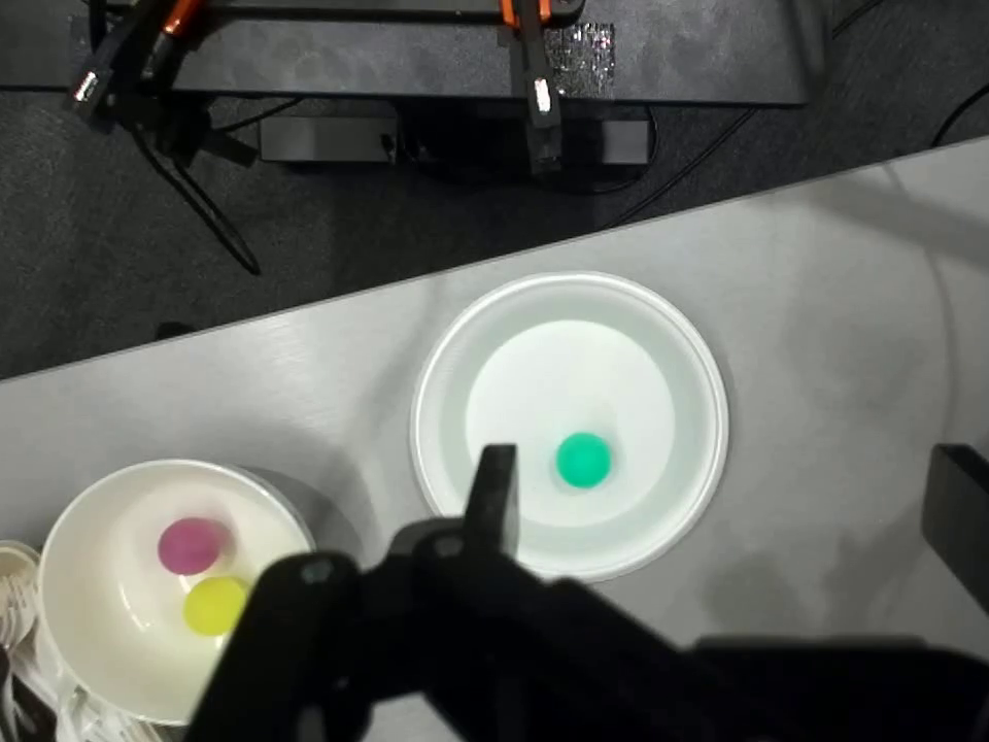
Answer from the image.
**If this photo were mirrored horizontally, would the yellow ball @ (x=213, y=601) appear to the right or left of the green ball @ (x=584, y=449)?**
right

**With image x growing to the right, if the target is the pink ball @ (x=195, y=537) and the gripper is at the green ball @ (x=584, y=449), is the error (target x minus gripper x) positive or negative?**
negative

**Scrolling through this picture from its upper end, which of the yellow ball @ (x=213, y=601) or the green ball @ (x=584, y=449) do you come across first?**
the green ball

